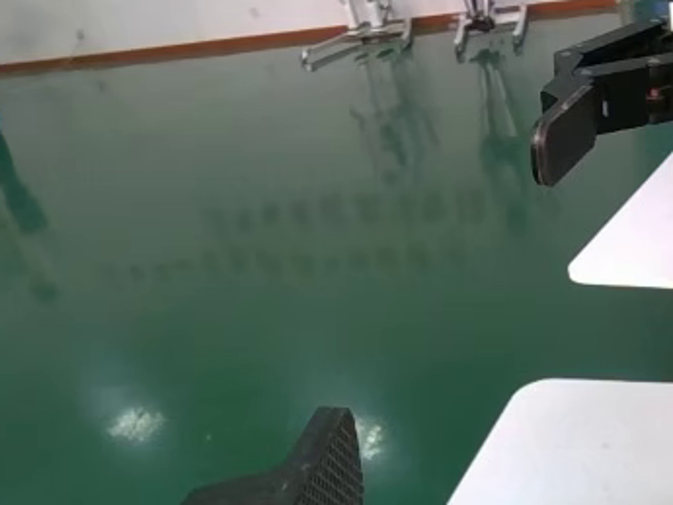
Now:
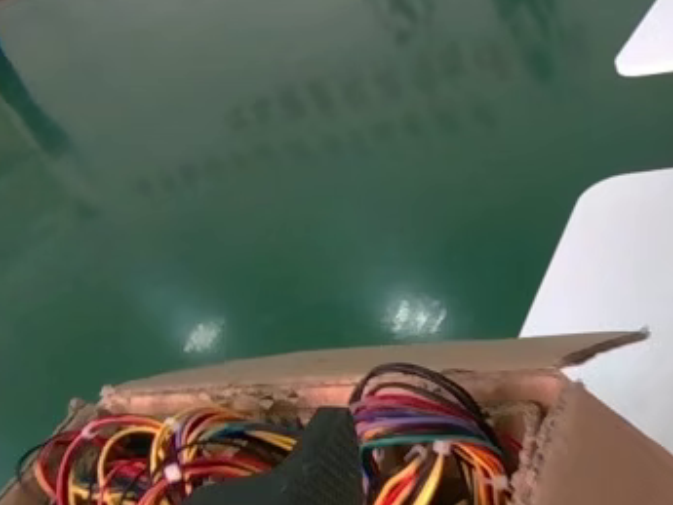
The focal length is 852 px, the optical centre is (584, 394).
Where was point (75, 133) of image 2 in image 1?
[54, 216]
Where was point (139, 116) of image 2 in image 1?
[121, 210]
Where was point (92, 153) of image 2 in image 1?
[67, 238]
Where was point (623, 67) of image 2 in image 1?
[574, 274]
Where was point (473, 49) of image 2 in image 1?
[451, 204]
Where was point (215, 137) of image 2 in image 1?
[192, 244]
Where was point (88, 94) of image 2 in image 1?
[76, 181]
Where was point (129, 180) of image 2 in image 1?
[99, 271]
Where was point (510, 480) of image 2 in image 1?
out of view
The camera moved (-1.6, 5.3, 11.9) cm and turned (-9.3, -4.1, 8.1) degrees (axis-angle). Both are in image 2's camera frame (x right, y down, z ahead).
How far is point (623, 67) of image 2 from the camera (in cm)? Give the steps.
Same point in image 1: (574, 274)
Lens distortion: small
Corrected for the turn = (574, 274) rotated by (9.3, 4.1, -8.1) degrees = (608, 127)
Parallax in y = 127 - 67 = 60 px
Pixels from centre = 127 - 394 = -267 px
Depth = (focal length * move down - pixels from centre * move ahead) / parallax = (852 * 5.3 - (-267) * 11.9) / 60 = (4515.6 - (-3177.3)) / 60 = 7692.9 / 60 = 128.2 cm
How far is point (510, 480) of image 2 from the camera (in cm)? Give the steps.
Same point in image 1: out of view, so can't triangulate
Depth by eye ≈ 32.4 cm
